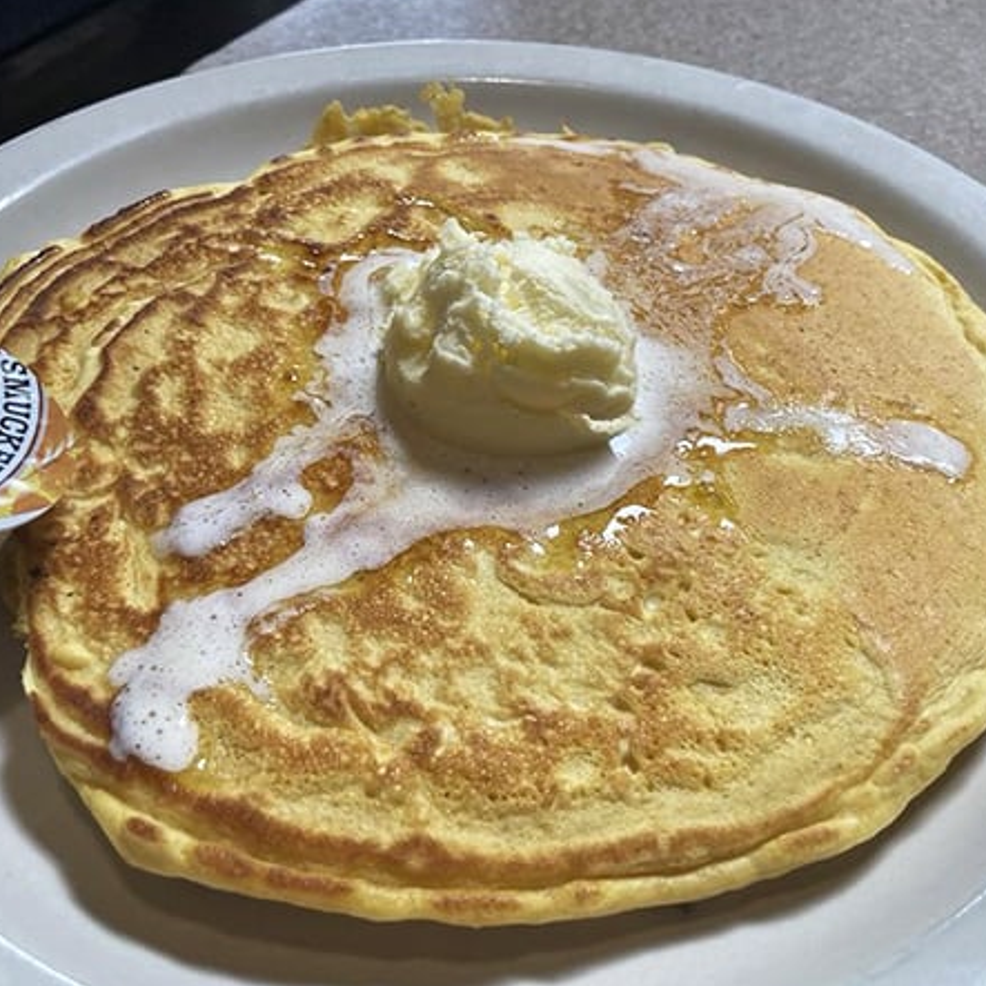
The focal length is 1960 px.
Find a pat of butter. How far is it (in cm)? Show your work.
Location: (508, 346)
Opposite edges: (381, 290), (633, 399)
Size in the image = √((633 - 381)² + (399 - 290)²) = 275 px
True size ≈ 4.9 cm
Distance = focal length · true size / size in the image = 1960 · 4.9 / 275 = 34.9 cm
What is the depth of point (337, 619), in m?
0.33
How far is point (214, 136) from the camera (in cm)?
44.0
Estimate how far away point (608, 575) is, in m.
0.34
